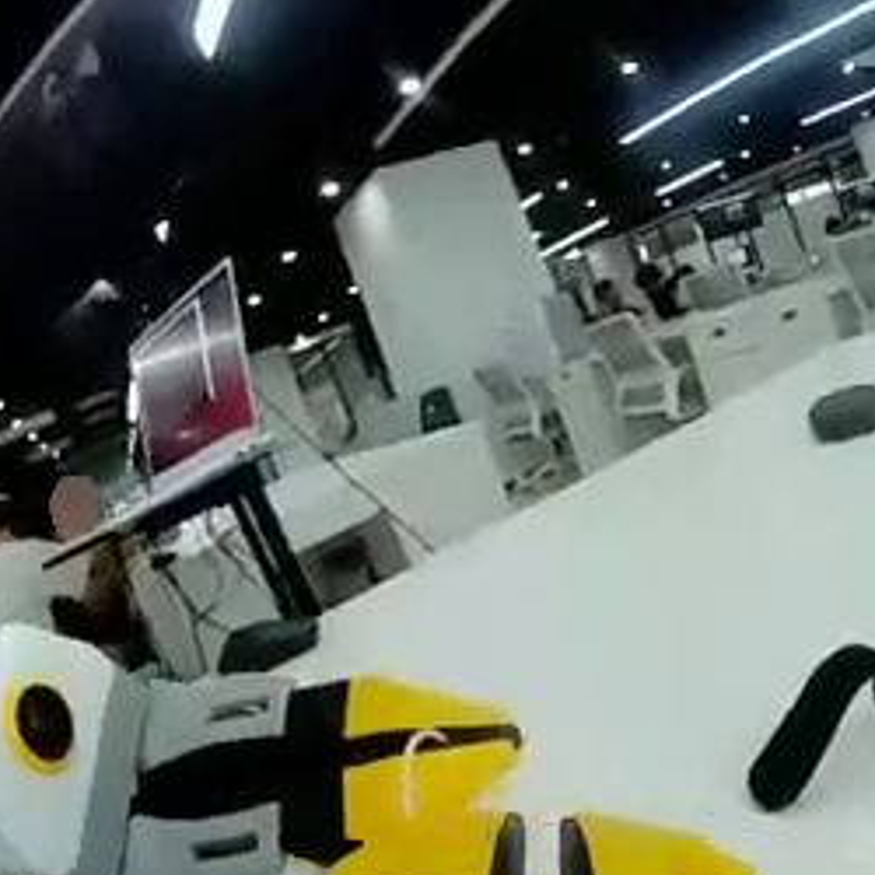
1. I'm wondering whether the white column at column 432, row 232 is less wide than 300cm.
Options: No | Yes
Yes
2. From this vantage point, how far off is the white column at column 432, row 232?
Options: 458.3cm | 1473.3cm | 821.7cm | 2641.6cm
458.3cm
